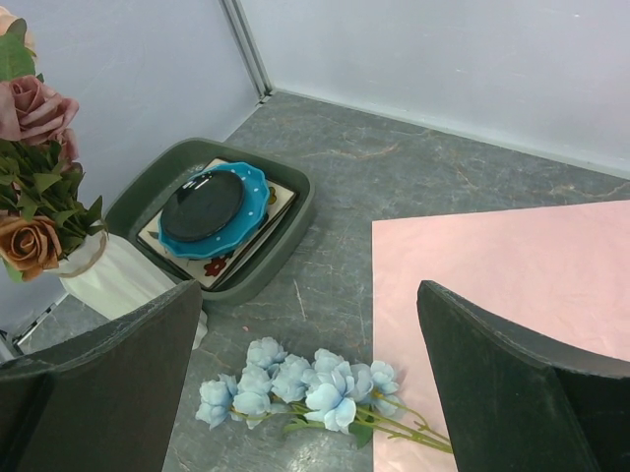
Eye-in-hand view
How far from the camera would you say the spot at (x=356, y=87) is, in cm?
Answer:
75.2 cm
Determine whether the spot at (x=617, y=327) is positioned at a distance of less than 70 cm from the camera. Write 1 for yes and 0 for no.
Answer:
1
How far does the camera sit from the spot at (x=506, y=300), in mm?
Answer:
476 mm
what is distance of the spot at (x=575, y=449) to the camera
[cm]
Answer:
6.4 cm
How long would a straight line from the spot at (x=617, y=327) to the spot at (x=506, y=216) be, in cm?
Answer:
18.8 cm
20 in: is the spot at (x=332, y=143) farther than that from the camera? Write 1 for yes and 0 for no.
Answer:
1
